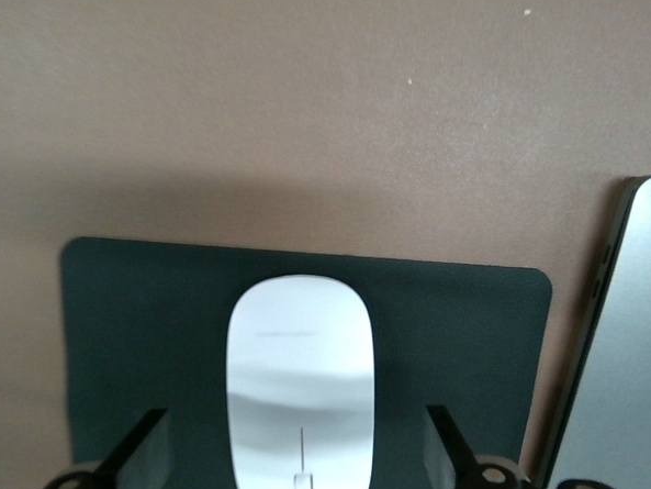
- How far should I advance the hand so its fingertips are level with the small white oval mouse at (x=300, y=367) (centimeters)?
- Close to 0.5 centimeters.
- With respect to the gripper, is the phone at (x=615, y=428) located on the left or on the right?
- My answer: right.
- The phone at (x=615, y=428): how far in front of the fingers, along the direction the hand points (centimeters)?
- I'd say 2.2 centimeters.
